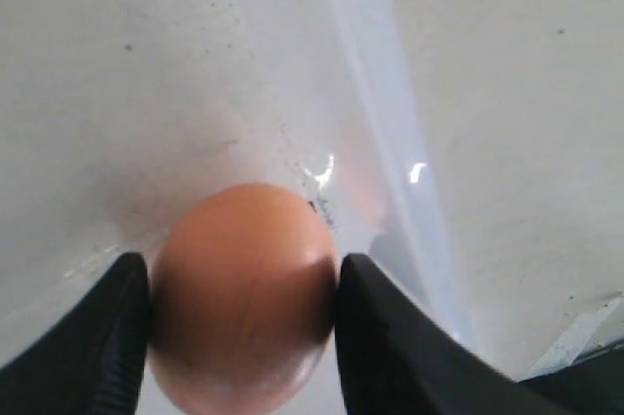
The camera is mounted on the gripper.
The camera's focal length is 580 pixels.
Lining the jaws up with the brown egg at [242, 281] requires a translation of zero centimetres to the left and one centimetre up.
